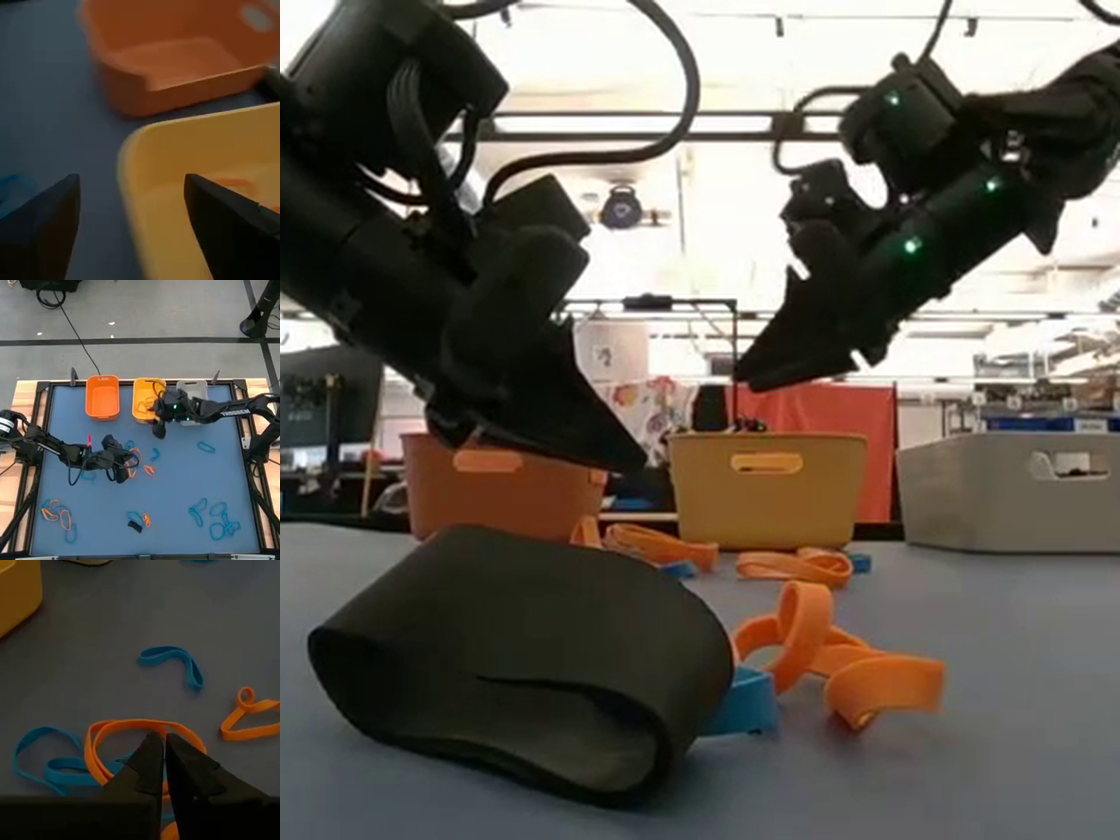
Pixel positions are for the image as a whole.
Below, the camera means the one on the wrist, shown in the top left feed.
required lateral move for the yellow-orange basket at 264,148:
right
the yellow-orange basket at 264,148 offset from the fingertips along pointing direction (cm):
10.4
